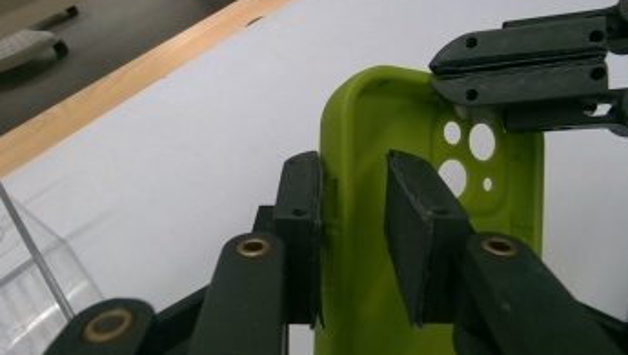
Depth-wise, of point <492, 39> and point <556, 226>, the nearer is point <492, 39>.
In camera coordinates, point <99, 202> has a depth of 314 millimetres.
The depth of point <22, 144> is 401 millimetres.
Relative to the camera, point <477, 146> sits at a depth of 305 millimetres.
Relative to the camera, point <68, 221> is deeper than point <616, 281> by 74 millimetres.
